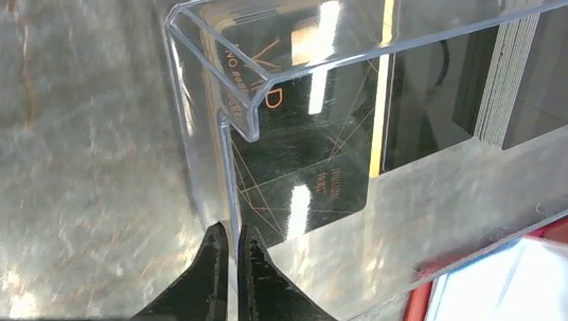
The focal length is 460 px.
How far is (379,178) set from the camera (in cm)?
22.5

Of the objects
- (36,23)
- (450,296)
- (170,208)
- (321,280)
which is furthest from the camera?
(450,296)

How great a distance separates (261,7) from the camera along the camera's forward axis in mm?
149

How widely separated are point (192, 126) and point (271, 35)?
42 mm

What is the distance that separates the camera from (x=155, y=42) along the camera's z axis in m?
0.141

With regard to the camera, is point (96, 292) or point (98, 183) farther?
point (96, 292)

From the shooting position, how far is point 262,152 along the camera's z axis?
0.177 meters

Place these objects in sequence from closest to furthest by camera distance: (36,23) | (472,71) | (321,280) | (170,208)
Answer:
(36,23) → (170,208) → (472,71) → (321,280)

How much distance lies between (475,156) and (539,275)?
11.4 cm

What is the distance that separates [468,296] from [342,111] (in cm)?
19.7

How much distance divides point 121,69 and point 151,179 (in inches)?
1.70

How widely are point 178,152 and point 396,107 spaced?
96 mm

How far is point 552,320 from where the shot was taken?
32.2 centimetres

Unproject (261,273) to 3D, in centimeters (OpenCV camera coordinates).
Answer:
(-0.5, 2.5, 10.0)

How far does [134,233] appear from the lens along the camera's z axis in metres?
0.173

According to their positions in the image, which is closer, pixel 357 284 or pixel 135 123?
pixel 135 123

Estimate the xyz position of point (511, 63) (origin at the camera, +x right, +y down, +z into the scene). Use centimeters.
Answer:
(10.4, -4.5, 22.3)

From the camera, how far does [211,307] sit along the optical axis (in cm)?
8.1

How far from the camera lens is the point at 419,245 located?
274 millimetres

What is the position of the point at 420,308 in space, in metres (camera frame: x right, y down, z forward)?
(0.088, 0.097, 0.304)

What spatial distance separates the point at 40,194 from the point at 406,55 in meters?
0.147

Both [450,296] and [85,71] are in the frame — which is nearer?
[85,71]

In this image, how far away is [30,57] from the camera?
4.94 inches
